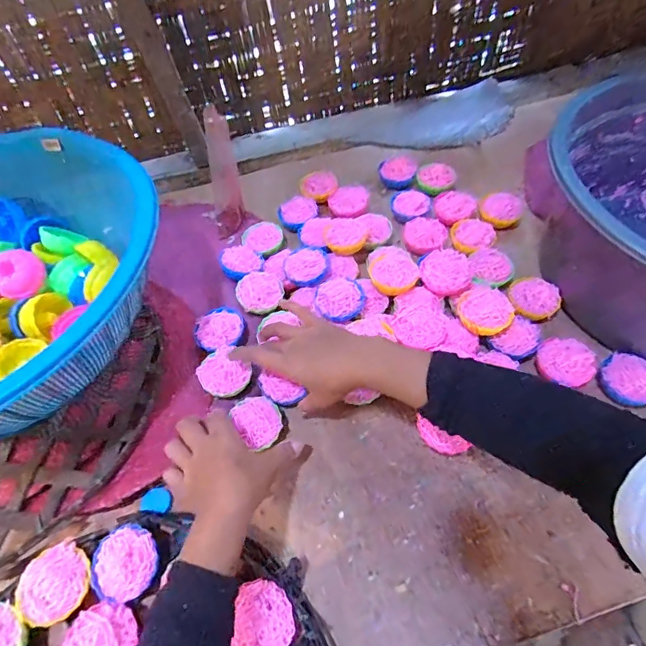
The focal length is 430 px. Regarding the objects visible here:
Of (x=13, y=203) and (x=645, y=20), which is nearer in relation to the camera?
(x=13, y=203)

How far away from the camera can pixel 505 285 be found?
1.822 ft

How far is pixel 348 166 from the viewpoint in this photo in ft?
2.521

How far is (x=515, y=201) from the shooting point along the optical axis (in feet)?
2.036

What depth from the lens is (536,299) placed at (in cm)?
53.3

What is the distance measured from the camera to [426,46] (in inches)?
31.78

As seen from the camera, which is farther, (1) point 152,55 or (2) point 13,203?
(1) point 152,55

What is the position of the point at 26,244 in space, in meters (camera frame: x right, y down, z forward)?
(-0.389, -0.103, 0.562)

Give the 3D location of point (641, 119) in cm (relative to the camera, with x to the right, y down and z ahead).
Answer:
(41.3, -26.4, 55.8)

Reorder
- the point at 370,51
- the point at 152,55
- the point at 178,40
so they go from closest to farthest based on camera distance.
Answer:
the point at 152,55
the point at 178,40
the point at 370,51

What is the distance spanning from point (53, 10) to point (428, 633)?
0.940 m

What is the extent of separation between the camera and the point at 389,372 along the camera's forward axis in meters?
0.385

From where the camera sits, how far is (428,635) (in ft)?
1.211

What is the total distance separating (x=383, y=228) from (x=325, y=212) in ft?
0.370

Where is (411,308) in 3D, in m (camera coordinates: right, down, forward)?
(0.102, -0.017, 0.499)

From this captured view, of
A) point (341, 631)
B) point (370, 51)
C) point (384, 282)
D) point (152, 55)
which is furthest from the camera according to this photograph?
point (370, 51)

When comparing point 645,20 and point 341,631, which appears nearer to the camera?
point 341,631

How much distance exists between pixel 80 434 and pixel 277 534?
0.800ft

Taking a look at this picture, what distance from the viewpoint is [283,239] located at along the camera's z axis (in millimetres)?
644

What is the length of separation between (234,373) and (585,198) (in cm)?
40.7

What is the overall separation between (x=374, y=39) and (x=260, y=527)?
2.727 ft

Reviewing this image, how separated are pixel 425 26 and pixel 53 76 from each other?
0.649m

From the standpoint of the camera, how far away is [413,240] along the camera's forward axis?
0.604 metres
